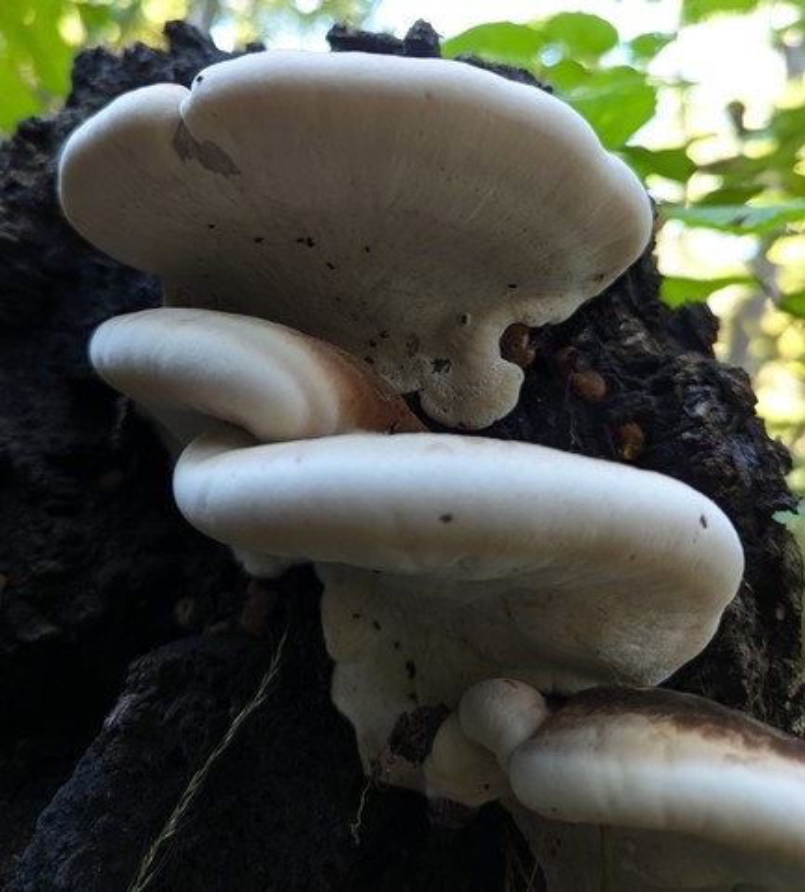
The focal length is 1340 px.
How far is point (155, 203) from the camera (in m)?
0.348
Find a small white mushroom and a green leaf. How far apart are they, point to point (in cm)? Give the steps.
Small white mushroom: pixel (361, 209), depth ≈ 34.5 cm
Green leaf: pixel (497, 43), depth ≈ 60.6 cm
Offset across the image ≈ 13.2 cm
Depth offset = 60.6 − 34.5 = 26.1 cm
Straight-line distance = √(offset across the image² + depth offset²) = √(13.2² + 26.1²) = 29.2 cm
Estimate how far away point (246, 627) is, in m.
0.394
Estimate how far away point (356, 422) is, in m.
0.338
